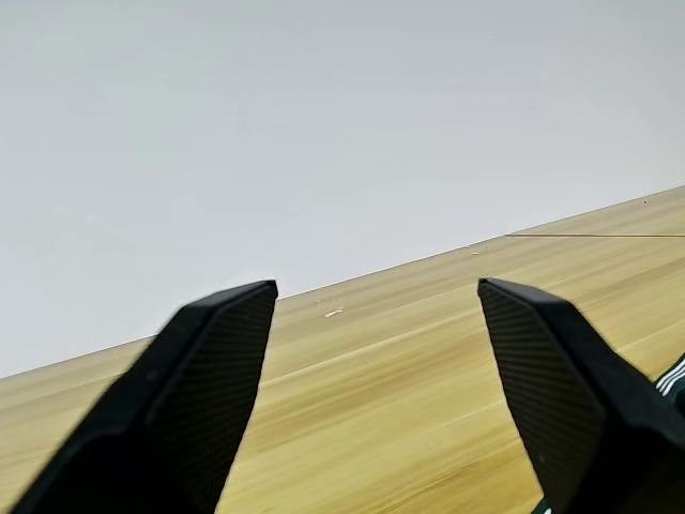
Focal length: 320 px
> Which is nearest the camera out of point [270, 233] and point [450, 298]?
point [450, 298]
> What's nearer the camera in this picture, point [391, 269] or point [248, 186]?
point [248, 186]
> Can you tell me which is farther away, point [584, 237] or point [26, 301]?
point [584, 237]
> How much distance lies between point [584, 237] and point [270, 233], point to point? I need it in m. No need to be exact. Just the number.
0.57
> How far from the camera would you say point [8, 376] is? I need it in m. No need to be exact. Just the number.
0.51
